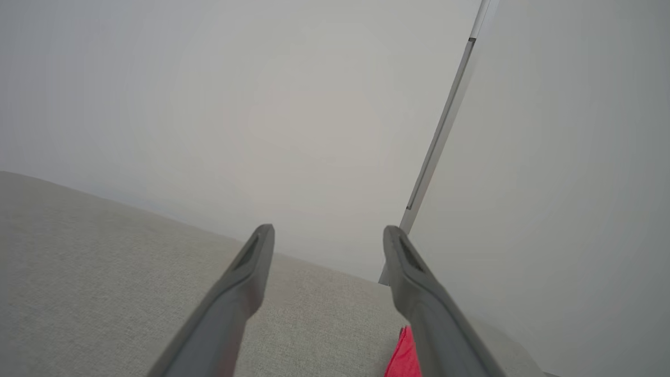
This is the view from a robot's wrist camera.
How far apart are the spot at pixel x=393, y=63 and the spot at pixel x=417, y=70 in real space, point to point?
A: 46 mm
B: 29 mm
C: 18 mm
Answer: A
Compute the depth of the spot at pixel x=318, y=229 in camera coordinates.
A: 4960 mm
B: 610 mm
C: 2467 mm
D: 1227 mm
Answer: B
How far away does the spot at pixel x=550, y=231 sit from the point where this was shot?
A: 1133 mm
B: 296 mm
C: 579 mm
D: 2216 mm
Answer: C
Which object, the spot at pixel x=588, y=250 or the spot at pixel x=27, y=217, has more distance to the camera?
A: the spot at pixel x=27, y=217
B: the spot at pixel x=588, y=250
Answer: B
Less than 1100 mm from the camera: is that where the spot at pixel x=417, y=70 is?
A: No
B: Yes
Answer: B
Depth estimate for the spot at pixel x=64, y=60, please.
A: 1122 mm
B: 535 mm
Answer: B
